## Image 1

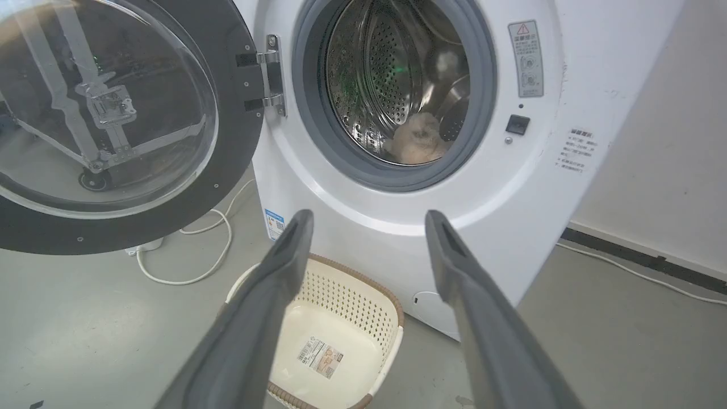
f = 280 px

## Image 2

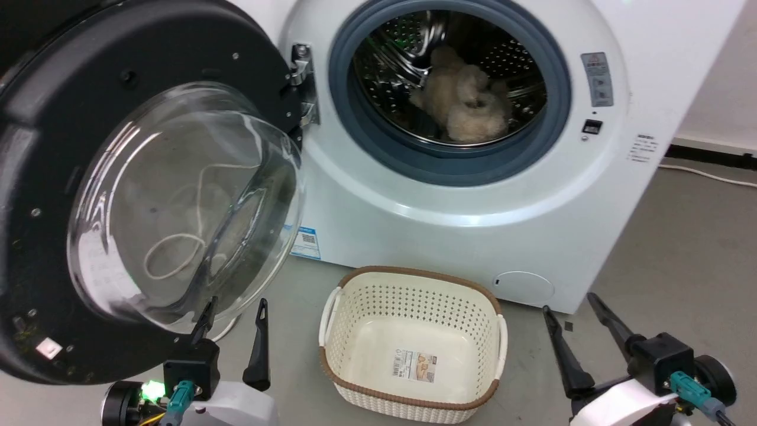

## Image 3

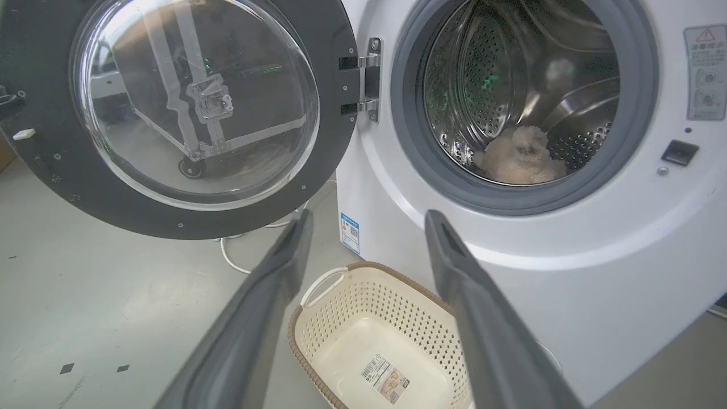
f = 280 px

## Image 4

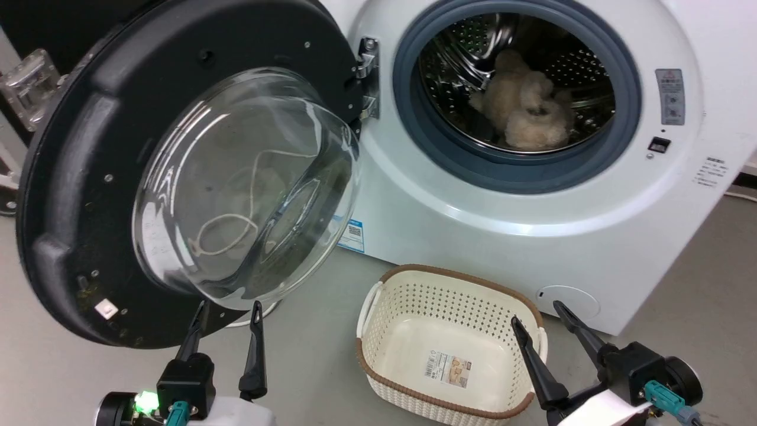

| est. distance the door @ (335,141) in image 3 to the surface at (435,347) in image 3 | 443 millimetres. |
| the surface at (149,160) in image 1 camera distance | 375 millimetres. |
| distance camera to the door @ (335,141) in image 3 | 501 millimetres. |
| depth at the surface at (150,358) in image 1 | 555 millimetres. |
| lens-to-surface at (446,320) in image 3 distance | 500 millimetres. |
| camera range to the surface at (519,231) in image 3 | 415 millimetres. |
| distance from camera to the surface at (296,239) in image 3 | 95 millimetres. |
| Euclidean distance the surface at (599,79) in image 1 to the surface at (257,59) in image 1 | 478 millimetres. |
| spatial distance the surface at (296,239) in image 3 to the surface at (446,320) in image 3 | 485 millimetres. |
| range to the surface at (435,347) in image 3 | 543 millimetres. |
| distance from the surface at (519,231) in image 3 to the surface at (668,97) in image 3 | 228 millimetres. |
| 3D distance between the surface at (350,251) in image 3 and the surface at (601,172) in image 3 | 617 millimetres. |
